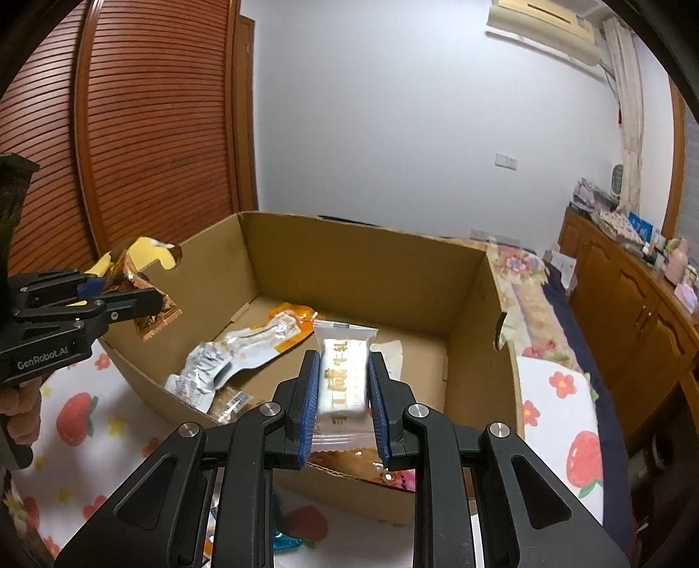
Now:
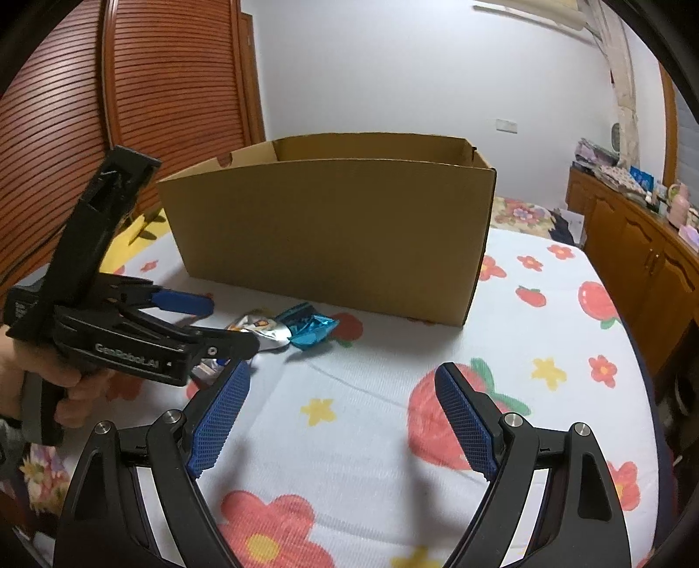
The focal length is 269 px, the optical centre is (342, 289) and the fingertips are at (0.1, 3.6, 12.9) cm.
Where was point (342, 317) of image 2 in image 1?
[308, 513]
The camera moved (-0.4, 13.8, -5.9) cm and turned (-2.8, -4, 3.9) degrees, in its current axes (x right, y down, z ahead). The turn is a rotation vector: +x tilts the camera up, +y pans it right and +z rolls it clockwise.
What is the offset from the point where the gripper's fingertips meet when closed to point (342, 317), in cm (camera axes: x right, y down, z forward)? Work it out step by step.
Same point in image 1: (308, 513)
Lens distortion: too large to triangulate
Estimated depth ≈ 21.7 cm
Right of the camera = (x − centre x) × depth ÷ focal length = (342 − 342) × 21.7 ÷ 269 = 0.0 cm
Down from the camera = (y − centre y) × depth ÷ focal length = (317 − 289) × 21.7 ÷ 269 = 2.3 cm
From the fingertips = (right, down, depth) − fingertips = (0.0, 2.3, 21.7) − (0.1, 3.6, 12.9) = (-0.1, -1.3, 8.8) cm
Between the fingers? no
